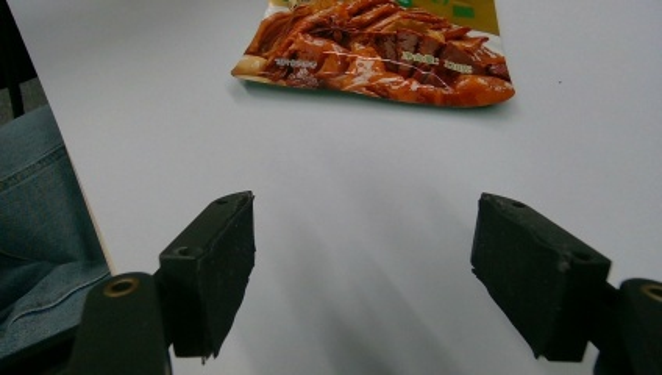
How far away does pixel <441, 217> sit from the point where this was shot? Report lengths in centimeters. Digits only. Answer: 15.7
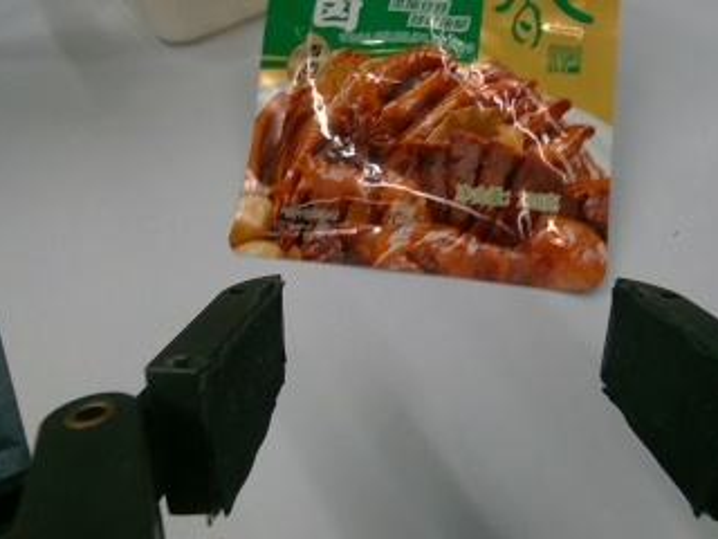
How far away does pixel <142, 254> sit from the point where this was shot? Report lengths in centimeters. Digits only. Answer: 23.2
